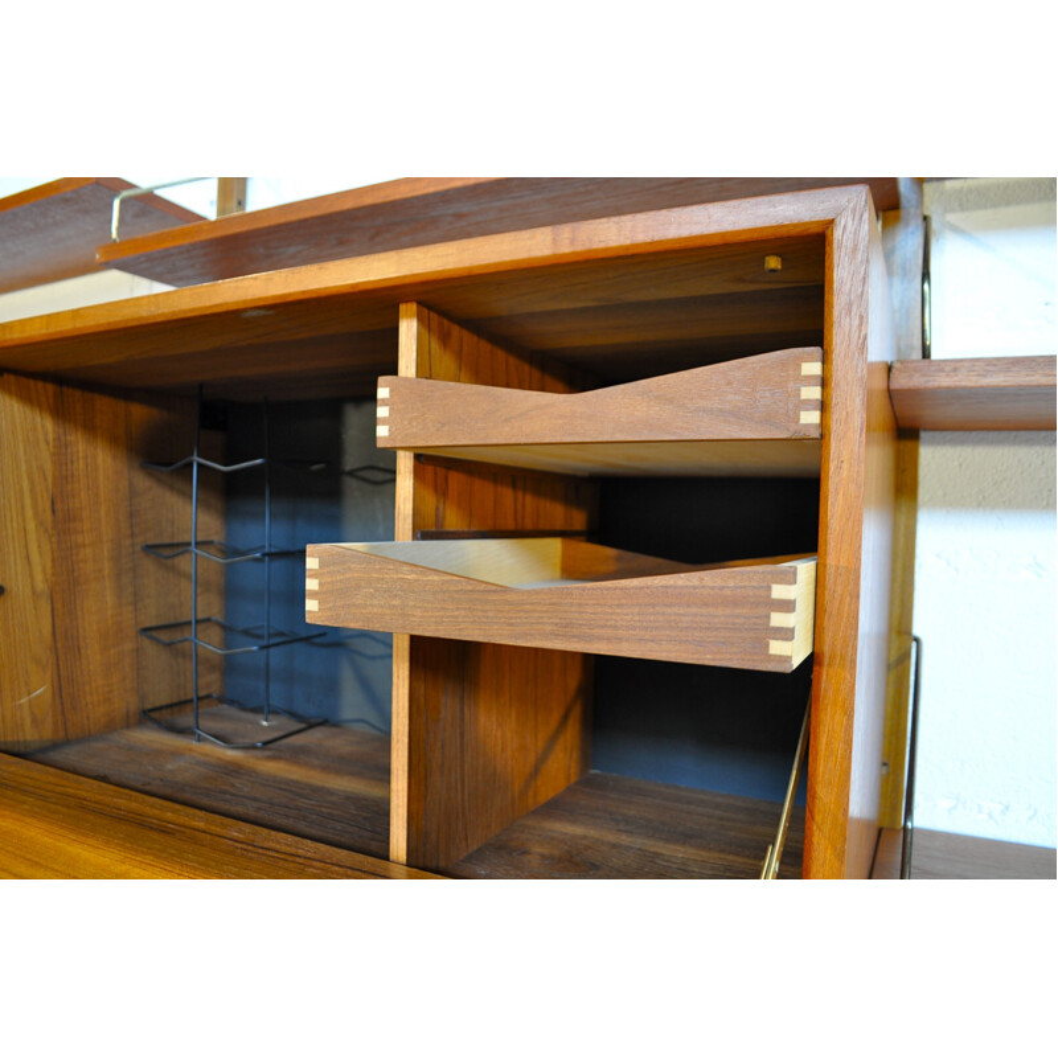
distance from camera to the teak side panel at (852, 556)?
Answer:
632 millimeters.
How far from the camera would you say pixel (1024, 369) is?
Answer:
776 millimeters.
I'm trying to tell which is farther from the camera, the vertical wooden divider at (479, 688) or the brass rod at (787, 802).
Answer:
The vertical wooden divider.
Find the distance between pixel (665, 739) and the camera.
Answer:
1098 millimeters.
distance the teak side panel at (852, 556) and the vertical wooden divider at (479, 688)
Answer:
365 millimeters.
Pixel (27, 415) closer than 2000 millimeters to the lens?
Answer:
Yes.
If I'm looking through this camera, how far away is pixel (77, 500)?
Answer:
1152 millimeters.
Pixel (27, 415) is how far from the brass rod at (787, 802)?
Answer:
833 millimeters.
